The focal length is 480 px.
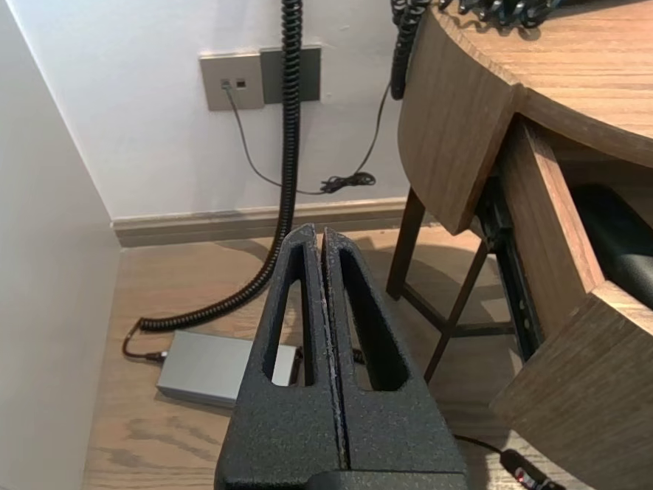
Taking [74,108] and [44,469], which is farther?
[74,108]

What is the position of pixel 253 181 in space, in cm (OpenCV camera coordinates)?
(-13.0, -11.3, 83.9)

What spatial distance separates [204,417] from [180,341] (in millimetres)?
122

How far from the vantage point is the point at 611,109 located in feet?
1.002

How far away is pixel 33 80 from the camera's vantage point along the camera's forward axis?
23.42 inches

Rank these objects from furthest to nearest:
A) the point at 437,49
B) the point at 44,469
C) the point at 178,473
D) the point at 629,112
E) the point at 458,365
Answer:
the point at 458,365 > the point at 178,473 > the point at 44,469 > the point at 437,49 > the point at 629,112

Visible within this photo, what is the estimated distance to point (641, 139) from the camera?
0.959ft

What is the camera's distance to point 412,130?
0.439m

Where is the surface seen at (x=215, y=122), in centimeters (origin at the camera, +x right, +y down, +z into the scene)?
(-17.3, -19.1, 73.0)

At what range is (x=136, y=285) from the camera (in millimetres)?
853

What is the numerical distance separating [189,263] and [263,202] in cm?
18.3

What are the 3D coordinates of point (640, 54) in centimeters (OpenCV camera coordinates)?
(21.2, -12.9, 34.5)

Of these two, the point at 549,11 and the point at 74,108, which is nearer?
the point at 549,11

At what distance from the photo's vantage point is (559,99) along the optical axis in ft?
1.020

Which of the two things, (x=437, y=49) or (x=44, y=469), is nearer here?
(x=437, y=49)

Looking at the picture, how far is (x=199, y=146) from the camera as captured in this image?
76.0 cm

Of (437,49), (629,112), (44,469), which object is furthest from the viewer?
(44,469)

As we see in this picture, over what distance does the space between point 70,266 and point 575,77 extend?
65.0 centimetres

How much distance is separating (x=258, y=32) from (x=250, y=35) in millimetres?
11

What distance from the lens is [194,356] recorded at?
71.0 cm

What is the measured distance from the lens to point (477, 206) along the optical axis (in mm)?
398

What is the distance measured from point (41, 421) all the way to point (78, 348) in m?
0.139

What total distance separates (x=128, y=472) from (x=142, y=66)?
0.578 metres
